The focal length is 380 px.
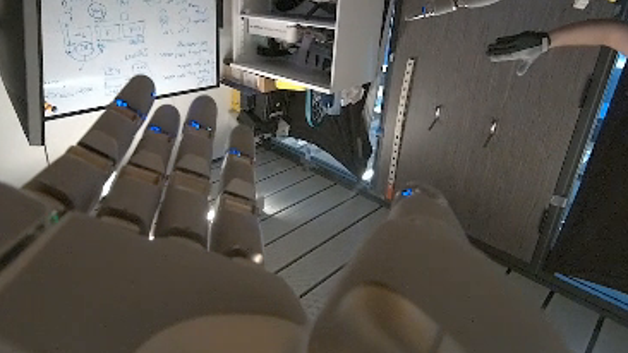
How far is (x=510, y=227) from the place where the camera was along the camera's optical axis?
2.362 m

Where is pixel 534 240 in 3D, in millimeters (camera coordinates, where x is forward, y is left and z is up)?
(2302, -1166, -310)

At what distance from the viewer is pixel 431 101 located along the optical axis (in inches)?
94.27

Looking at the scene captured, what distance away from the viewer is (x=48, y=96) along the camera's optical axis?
1761 mm

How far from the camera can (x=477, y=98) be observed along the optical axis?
223.2cm

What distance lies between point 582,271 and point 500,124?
2.644 ft

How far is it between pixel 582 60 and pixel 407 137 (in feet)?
3.099

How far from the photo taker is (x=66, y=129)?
2110 mm

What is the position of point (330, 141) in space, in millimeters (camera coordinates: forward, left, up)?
(2793, -100, 242)

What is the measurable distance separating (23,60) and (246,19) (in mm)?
2121

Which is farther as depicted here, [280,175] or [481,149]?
[280,175]

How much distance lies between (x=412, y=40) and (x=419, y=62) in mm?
130

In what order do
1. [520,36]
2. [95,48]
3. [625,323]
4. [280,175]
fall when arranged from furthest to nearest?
[280,175] > [625,323] > [95,48] > [520,36]

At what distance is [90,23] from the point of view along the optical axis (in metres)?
1.786

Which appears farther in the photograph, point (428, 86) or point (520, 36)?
point (428, 86)

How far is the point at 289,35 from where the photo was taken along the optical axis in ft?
7.809

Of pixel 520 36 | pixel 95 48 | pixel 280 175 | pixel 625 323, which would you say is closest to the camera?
pixel 520 36

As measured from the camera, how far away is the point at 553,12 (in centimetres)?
191.2

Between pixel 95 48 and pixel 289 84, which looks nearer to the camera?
pixel 95 48

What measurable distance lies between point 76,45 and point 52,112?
351mm

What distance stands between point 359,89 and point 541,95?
90.6 centimetres

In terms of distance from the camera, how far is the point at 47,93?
174.9cm

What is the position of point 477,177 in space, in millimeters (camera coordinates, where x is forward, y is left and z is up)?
(2381, -923, 6)
